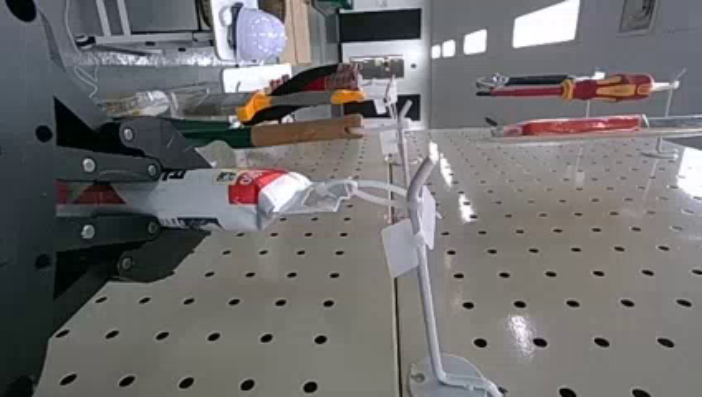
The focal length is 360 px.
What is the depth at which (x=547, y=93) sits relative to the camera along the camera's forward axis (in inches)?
16.72

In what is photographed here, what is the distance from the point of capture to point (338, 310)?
20.7 cm

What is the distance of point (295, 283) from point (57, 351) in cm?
12.7

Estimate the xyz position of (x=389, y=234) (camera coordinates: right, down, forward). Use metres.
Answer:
(0.012, 0.013, 0.129)

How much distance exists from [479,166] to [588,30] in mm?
2357

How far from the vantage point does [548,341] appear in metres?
0.17

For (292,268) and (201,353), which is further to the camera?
(292,268)

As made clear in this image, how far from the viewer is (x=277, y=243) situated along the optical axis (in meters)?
0.28

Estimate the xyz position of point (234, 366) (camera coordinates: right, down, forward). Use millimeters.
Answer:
(-59, 82, 172)

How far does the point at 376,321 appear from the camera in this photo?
0.20m

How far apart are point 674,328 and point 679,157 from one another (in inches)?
14.08

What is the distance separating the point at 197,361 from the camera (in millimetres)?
175

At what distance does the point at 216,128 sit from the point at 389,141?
143 mm

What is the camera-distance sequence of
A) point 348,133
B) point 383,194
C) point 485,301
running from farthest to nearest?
point 383,194 → point 348,133 → point 485,301

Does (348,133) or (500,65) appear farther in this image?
(500,65)

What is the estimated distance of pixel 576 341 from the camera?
0.572ft

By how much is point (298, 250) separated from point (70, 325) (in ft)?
0.47

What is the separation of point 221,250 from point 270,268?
5.3 centimetres

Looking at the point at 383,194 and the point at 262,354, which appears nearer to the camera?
the point at 262,354

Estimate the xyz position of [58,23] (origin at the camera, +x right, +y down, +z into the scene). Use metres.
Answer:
(-1.322, -0.769, 1.585)

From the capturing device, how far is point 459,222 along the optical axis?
0.30m

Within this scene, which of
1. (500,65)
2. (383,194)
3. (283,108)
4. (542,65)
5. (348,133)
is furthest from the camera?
(500,65)

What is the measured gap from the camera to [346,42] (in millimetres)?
8664
